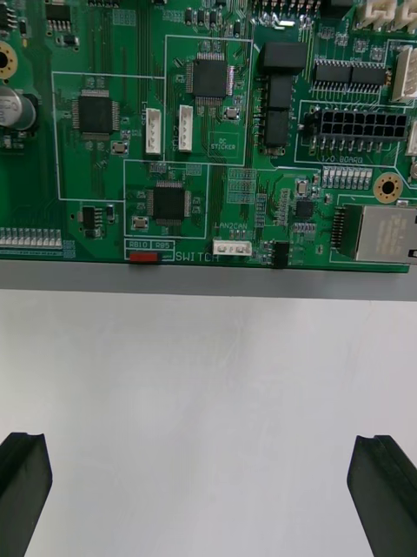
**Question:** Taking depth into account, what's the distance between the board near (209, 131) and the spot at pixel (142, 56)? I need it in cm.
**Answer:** The distance of the board near (209, 131) from the spot at pixel (142, 56) is about 2.8 centimeters.

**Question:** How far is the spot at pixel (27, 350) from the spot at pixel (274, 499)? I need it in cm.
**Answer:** Measured in 3D, the distance from the spot at pixel (27, 350) to the spot at pixel (274, 499) is 25.5 centimeters.

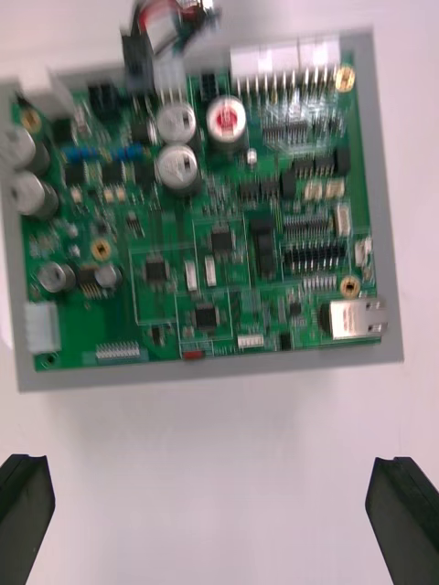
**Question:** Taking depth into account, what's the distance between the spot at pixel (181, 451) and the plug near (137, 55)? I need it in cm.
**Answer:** The distance of the spot at pixel (181, 451) from the plug near (137, 55) is about 30.4 centimeters.

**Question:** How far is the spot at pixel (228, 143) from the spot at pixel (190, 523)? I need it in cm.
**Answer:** Measured in 3D, the distance from the spot at pixel (228, 143) to the spot at pixel (190, 523) is 32.7 centimeters.

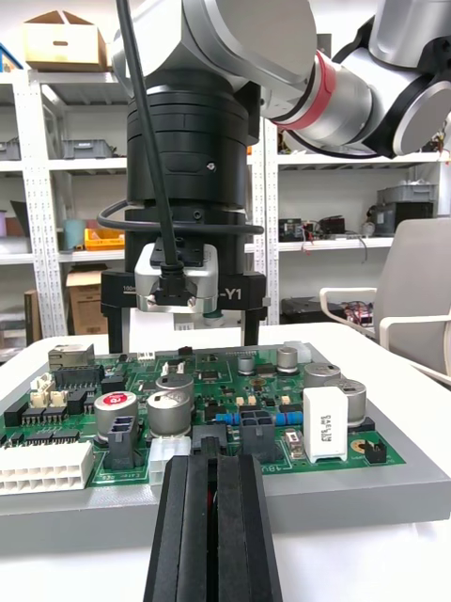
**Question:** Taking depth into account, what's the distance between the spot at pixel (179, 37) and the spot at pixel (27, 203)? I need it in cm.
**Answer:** The distance of the spot at pixel (179, 37) from the spot at pixel (27, 203) is about 231.9 centimeters.

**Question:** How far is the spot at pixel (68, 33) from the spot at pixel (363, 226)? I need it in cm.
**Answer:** Measured in 3D, the distance from the spot at pixel (68, 33) to the spot at pixel (363, 226) is 220.6 centimeters.

